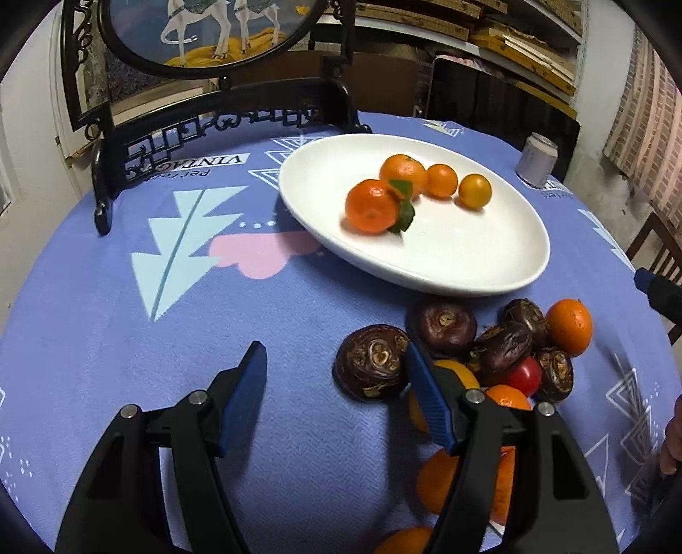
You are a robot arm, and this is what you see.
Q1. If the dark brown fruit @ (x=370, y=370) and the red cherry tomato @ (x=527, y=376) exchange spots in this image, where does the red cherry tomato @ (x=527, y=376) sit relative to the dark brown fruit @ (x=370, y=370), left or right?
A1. left

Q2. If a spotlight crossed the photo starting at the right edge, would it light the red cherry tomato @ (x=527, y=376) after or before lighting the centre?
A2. before

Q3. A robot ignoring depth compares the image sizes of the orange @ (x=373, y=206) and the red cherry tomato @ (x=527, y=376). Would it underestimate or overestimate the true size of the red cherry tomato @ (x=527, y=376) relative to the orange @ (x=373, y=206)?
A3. overestimate

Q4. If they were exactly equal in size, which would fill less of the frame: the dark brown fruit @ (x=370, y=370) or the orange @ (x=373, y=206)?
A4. the orange

